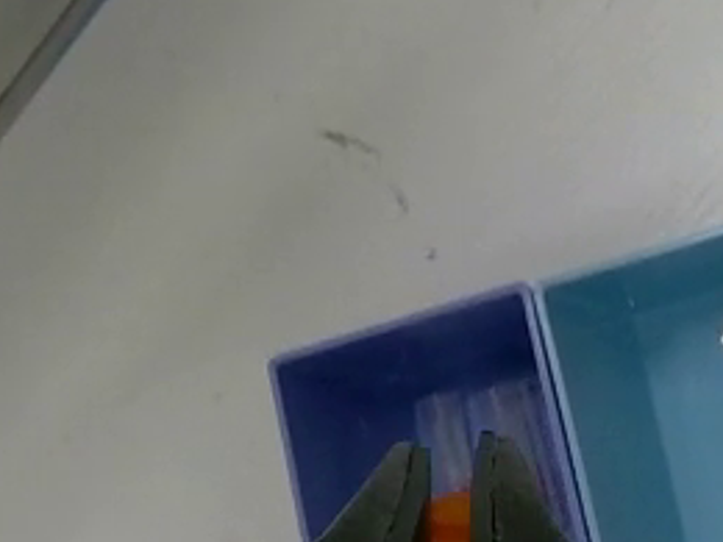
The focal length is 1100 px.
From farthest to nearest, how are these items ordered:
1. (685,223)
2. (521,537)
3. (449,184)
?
(449,184) > (685,223) > (521,537)

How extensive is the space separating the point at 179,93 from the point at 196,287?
0.07 m

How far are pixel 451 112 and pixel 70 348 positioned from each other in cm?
17.1

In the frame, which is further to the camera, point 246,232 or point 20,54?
point 20,54

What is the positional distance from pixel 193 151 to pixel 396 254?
0.09m

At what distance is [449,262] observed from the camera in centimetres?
34.5

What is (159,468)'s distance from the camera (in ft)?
1.29

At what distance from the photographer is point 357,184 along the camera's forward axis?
0.37 m

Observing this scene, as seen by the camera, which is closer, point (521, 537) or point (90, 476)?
point (521, 537)

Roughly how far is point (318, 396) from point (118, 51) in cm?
19.2

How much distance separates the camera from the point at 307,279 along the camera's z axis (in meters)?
0.37

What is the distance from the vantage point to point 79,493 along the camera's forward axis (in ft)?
1.34

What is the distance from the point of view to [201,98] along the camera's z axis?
1.324ft

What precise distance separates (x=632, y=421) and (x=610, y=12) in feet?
0.42

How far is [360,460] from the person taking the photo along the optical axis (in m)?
0.30

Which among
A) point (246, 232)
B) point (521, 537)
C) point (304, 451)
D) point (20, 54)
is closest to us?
point (521, 537)

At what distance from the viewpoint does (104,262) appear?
1.367ft

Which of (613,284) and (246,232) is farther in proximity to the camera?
(246,232)

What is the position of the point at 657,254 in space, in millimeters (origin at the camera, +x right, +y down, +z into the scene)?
(66, -4, 240)

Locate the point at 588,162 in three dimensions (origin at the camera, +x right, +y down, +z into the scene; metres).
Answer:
(0.068, -0.032, 0.327)

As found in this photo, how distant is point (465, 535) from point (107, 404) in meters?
0.32

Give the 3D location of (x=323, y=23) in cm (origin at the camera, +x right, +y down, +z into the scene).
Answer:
(-1.2, -8.3, 38.1)

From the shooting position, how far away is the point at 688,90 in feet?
1.03
